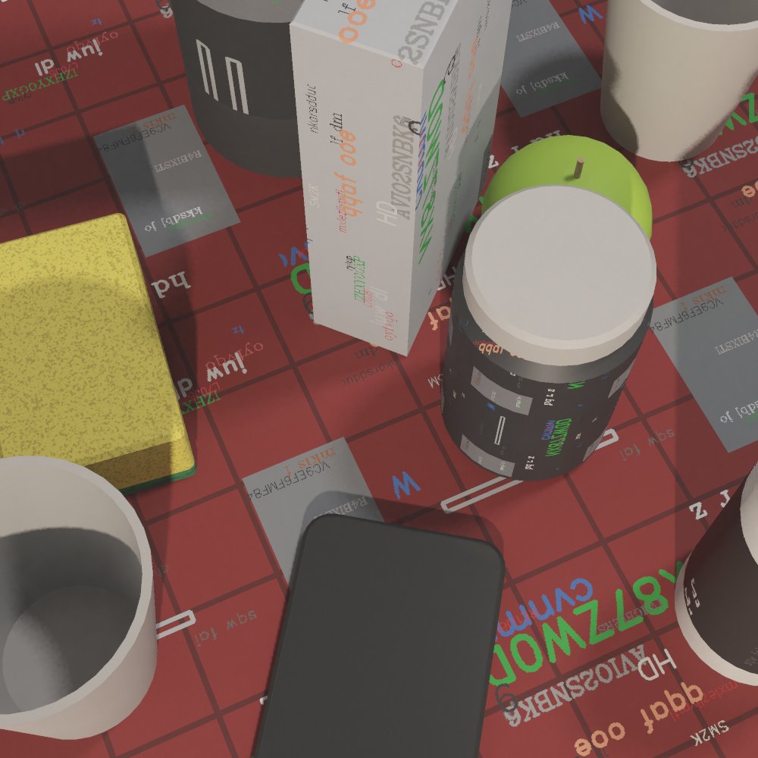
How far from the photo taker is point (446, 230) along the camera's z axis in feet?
1.569

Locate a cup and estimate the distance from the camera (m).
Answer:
(71, 601), 0.452 m

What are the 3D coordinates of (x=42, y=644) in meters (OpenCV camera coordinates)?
(-0.118, 0.093, 0.445)

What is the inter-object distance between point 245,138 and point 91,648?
0.690 feet

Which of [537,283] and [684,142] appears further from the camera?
[684,142]

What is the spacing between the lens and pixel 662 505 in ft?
1.551

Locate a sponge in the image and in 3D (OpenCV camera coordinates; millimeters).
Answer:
[87, 358], at (-104, -7, 455)

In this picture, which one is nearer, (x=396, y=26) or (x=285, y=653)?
(x=396, y=26)

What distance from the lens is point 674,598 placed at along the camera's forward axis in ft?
1.499

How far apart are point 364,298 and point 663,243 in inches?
5.33

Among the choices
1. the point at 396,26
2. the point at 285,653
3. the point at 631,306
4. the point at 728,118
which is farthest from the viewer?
the point at 728,118

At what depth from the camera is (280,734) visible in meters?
0.428

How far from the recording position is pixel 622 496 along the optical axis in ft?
1.557

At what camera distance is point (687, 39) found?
459mm

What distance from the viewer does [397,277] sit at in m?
0.447

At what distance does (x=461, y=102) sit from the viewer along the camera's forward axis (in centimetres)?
41.4

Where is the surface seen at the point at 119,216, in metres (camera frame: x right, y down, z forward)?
(-0.098, -0.062, 0.481)

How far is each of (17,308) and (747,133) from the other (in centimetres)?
31.2

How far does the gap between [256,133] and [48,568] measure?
190 mm
